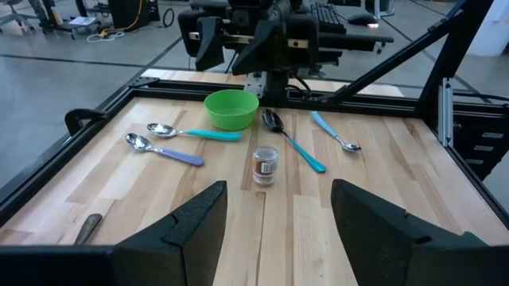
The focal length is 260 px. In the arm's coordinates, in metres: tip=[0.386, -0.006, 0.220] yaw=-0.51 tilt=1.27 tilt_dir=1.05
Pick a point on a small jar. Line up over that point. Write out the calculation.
Small jar: at (265, 165)
Going straight down, the gripper lands: below the image
Gap right in the image ~ 0.009 m
Gap up in the image ~ 0.226 m
Image right, in the arm's axes = (cos(yaw), sin(yaw)) = (cos(-0.51), sin(-0.51)) = (0.873, -0.488)
Image up, in the arm's axes = (-sin(yaw), cos(yaw)) = (0.488, 0.873)
Move = gap right * image right + gap up * image up = 0.009 * (0.873, -0.488) + 0.226 * (0.488, 0.873) = (0.118, 0.193) m
Goal = tip + move = (0.386, -0.006) + (0.118, 0.193) = (0.504, 0.187) m
Length of the move = sqrt(0.118**2 + 0.193**2) = 0.226 m
Lined up already (within 0.02 m)? 0.226 >= 0.02, so no
